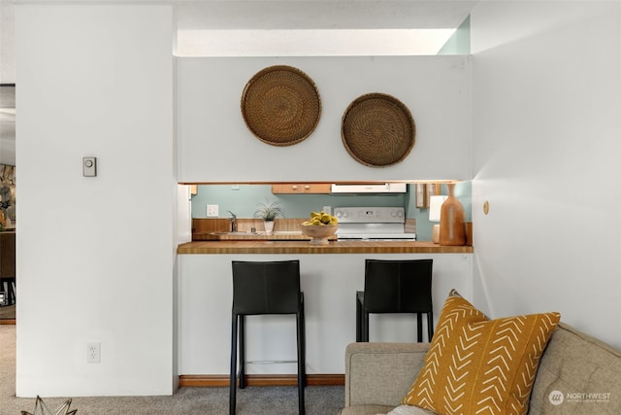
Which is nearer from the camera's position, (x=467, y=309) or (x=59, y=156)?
(x=467, y=309)

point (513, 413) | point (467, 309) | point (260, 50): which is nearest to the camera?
point (513, 413)

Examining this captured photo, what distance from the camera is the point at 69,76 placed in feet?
9.12

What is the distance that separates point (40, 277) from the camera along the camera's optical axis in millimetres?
2777

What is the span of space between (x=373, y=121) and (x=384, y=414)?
6.36 feet

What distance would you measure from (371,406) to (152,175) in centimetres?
195

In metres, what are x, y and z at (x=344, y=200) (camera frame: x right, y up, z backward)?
(0.46, 0.09, -5.71)

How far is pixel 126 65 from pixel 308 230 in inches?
63.8

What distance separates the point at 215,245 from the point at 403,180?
1397 millimetres

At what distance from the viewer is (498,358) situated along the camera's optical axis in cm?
142

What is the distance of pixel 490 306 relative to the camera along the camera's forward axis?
262 cm

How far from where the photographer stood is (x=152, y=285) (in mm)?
2801

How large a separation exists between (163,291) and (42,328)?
812mm

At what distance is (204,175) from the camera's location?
9.65ft

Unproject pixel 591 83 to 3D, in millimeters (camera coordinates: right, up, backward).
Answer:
(1034, 457, -1585)

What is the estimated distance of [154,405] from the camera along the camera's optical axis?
104 inches

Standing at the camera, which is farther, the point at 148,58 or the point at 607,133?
the point at 148,58

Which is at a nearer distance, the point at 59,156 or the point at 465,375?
the point at 465,375

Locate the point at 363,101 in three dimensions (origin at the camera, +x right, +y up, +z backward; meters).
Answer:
(0.36, 0.73, -2.97)

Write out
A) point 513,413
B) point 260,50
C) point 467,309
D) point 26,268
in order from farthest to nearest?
point 260,50 > point 26,268 > point 467,309 > point 513,413

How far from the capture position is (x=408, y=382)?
1740 millimetres

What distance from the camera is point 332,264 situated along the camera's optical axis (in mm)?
2941

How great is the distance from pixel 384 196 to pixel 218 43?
9.81 ft
